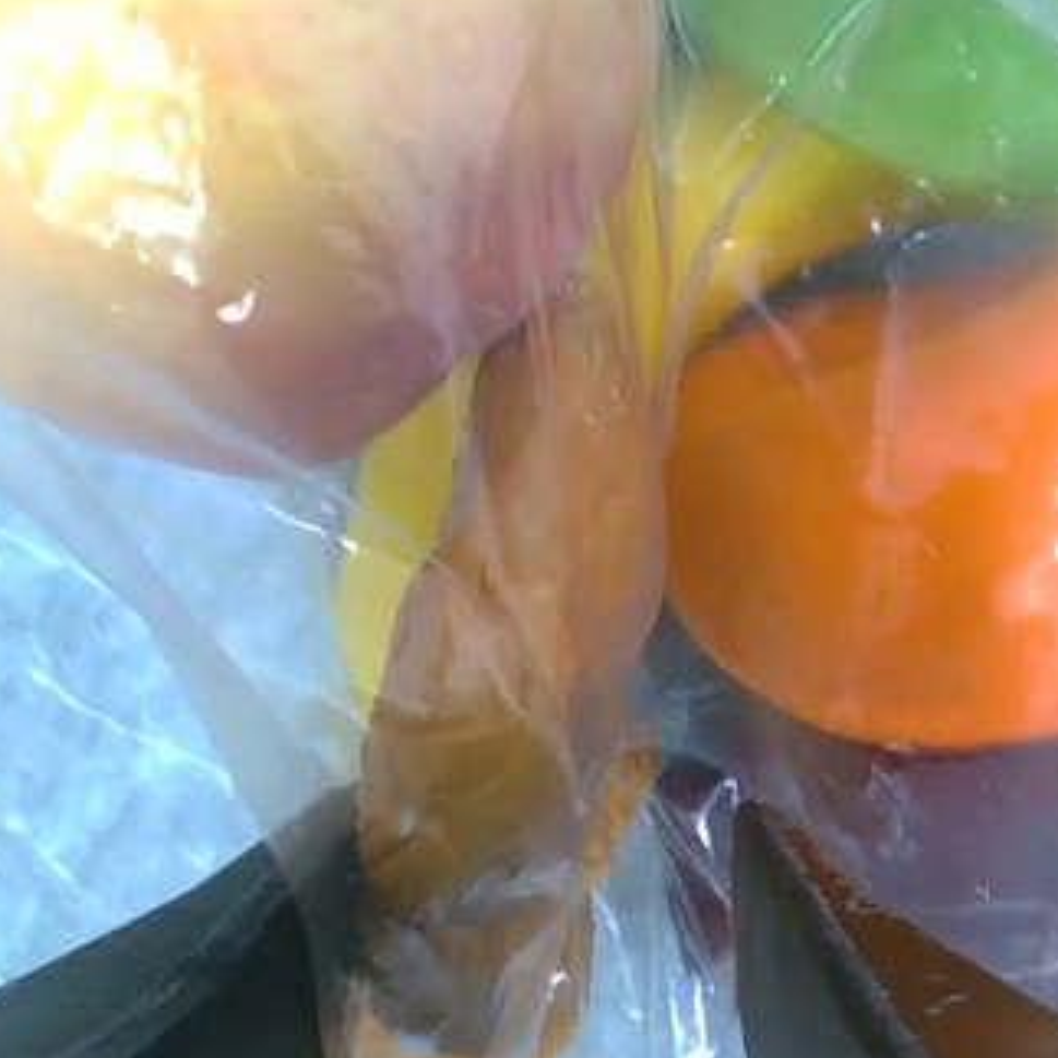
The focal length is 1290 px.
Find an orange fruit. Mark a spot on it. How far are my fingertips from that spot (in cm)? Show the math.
Where the fingertips would meet: at (553, 829), depth ~ 14.9 cm
Orange fruit: at (971, 502), depth ~ 15.9 cm
Ahead = object depth - fingertip depth = 15.9 - 14.9 = 1.0 cm
Right of the fingertips ~ 5.1 cm
Down from the fingertips ~ -3.9 cm
Distance = sqrt(ahead**2 + right**2 + down**2) = sqrt(1.0**2 + 5.1**2 + (-3.9)**2) = 6.5 cm
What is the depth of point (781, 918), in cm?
11.5
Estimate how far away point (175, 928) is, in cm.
10.0
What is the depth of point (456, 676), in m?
0.13
